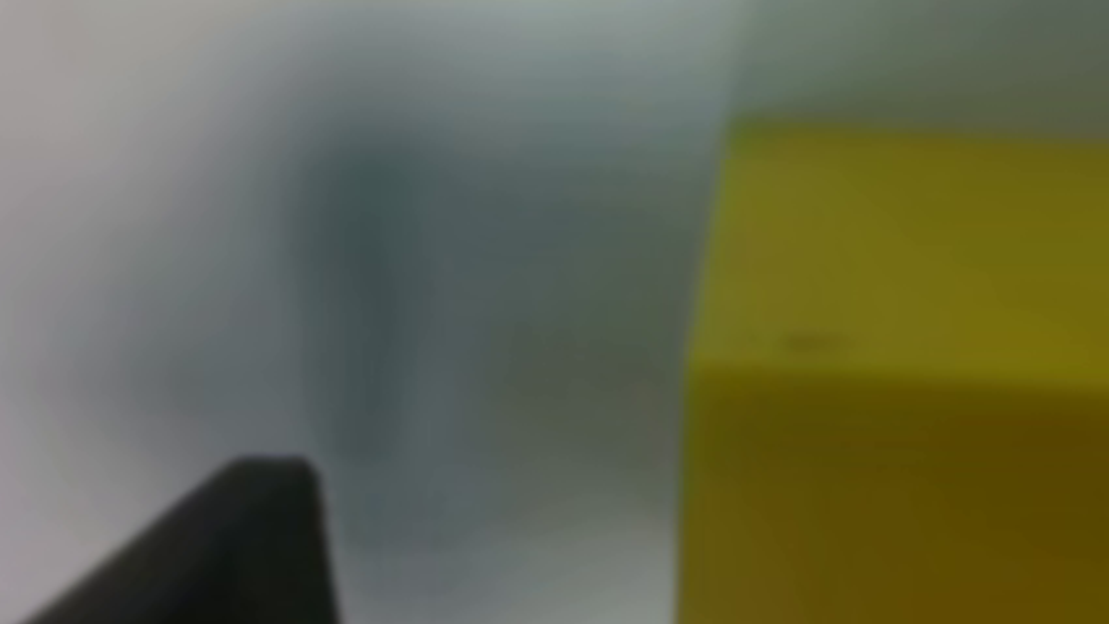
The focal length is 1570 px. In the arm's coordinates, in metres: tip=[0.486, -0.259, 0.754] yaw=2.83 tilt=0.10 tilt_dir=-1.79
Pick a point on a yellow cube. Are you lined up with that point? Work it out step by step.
Yellow cube: at (1037, 432)
Spot straight below the gripper: (843, 531)
Error right in the picture ~ 0.011 m
Error up in the picture ~ 0.018 m
Picture right, in the arm's axes = (cos(yaw), sin(yaw)) = (cos(2.83), sin(2.83)) = (-0.952, 0.307)
Picture up, in the arm's axes = (-sin(yaw), cos(yaw)) = (-0.307, -0.952)
Move = error right * picture right + error up * picture up = 0.011 * (-0.952, 0.307) + 0.018 * (-0.307, -0.952) = (-0.016, -0.014) m
New position = tip + move = (0.486, -0.259) + (-0.016, -0.014) = (0.470, -0.273) m
Length of the move = sqrt((-0.016)**2 + (-0.014)**2) = 0.021 m
Lined up (within 0.02 m)? 0.021 >= 0.02, so no
